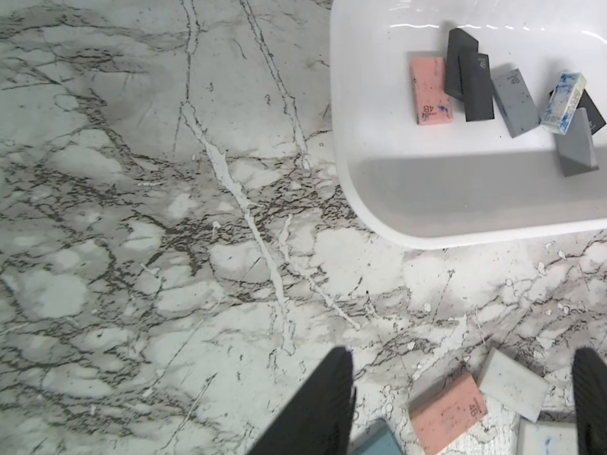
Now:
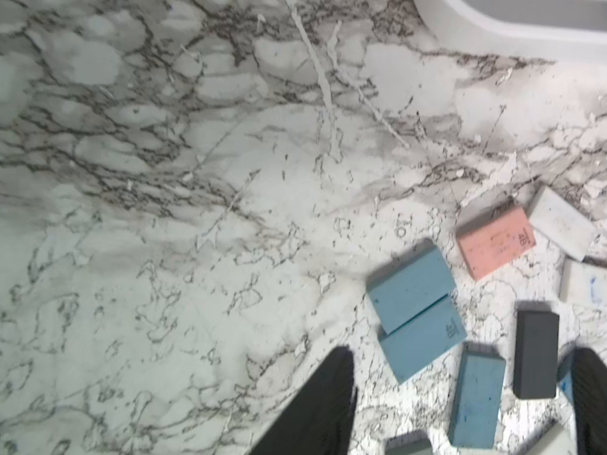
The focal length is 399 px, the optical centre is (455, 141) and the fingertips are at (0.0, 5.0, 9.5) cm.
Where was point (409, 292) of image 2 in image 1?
out of view
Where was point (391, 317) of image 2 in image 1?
out of view
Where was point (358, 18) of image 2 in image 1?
[308, 209]
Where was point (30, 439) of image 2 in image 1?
out of view
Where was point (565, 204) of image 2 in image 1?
[516, 364]
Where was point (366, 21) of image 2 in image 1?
[315, 210]
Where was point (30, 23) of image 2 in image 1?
[4, 267]
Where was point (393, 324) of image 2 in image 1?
out of view
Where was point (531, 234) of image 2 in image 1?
[482, 403]
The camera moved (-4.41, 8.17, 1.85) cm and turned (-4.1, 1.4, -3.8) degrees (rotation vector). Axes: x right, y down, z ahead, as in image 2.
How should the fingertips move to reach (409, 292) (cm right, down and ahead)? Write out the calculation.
Match in image 1: out of view, so can't triangulate
Depth: about 21.3 cm
Right of the camera: about -2.5 cm
Down from the camera: about 7.6 cm
From the fingertips = (right, down, depth) - fingertips = (-2.5, 7.6, 21.3) - (0.0, 5.0, 9.5) = (-2.5, 2.6, 11.8) cm
Between the fingers? no
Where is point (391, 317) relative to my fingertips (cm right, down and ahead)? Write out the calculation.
Match in image 1: out of view, so can't triangulate
Depth: about 20.9 cm
Right of the camera: about -3.3 cm
Down from the camera: about 8.7 cm
From the fingertips = (right, down, depth) - fingertips = (-3.3, 8.7, 20.9) - (0.0, 5.0, 9.5) = (-3.3, 3.7, 11.4) cm
Between the fingers? no
